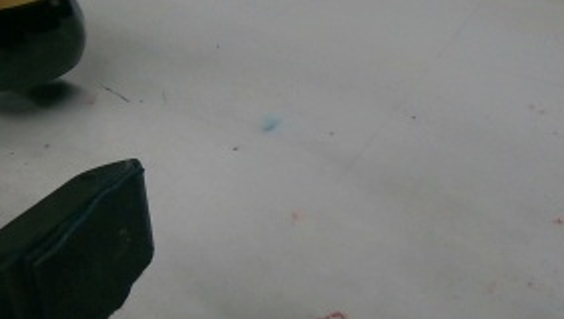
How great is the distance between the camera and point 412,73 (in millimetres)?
247

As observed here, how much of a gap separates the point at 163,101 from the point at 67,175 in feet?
0.202

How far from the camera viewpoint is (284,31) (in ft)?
0.955

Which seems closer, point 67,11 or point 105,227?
point 105,227

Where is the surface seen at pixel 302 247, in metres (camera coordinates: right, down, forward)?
(0.007, 0.031, 0.154)

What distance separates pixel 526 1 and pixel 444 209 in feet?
0.872

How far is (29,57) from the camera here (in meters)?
0.204

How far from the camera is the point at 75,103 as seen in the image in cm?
22.7

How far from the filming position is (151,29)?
295 millimetres

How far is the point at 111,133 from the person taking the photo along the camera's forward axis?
0.207m

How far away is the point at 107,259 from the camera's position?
74 mm

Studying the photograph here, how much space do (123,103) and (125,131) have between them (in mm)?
25

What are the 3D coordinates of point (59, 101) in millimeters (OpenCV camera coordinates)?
(-110, -29, 229)

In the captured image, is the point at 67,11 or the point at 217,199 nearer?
the point at 217,199

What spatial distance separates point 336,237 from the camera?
157 millimetres

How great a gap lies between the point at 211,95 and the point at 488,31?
199 mm

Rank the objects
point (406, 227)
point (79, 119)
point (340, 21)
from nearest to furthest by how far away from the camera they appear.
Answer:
point (406, 227)
point (79, 119)
point (340, 21)

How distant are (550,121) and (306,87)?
0.128 m

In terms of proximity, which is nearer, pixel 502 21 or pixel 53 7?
pixel 53 7

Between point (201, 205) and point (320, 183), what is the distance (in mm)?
47

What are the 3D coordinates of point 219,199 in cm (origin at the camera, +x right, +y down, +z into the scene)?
(-2.4, 1.6, 17.3)

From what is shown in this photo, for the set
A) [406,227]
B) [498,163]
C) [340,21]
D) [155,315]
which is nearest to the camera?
[155,315]

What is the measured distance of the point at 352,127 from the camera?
208mm
